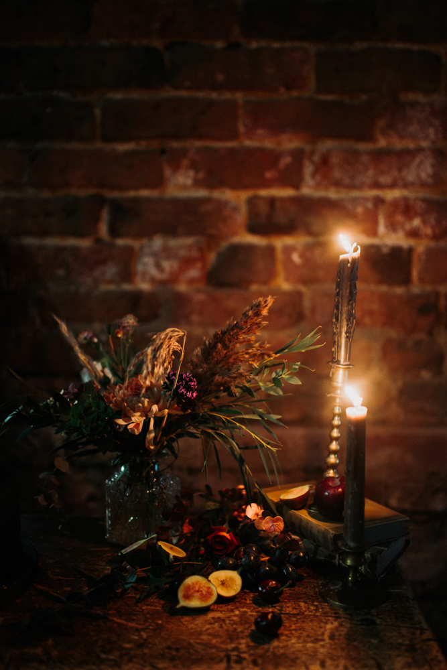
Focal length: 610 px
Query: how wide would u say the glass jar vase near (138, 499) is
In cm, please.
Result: 9.0 centimeters
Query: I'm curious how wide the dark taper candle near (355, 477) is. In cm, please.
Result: 2.1 centimeters
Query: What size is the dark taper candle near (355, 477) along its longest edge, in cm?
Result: 17.9 centimeters
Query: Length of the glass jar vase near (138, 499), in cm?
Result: 13.0 centimeters
